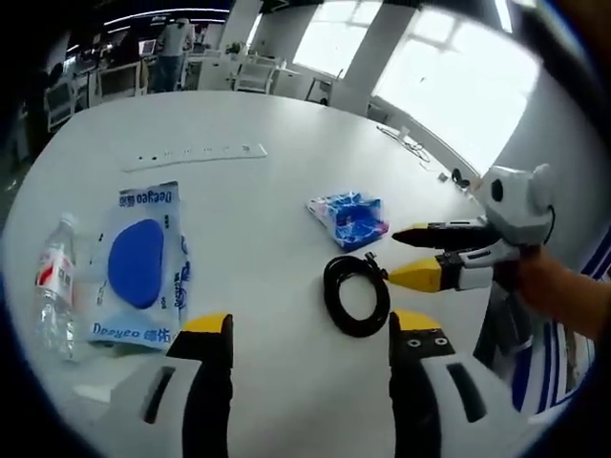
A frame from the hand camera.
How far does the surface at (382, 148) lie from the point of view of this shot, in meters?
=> 0.795 m.
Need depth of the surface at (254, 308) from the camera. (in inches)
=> 7.6 in.
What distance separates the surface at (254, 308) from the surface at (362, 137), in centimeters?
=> 80.5 cm.
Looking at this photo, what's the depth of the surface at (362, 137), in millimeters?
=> 787 mm.
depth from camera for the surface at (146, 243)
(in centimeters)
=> 17.3 cm.
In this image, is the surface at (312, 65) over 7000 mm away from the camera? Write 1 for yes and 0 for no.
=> 0
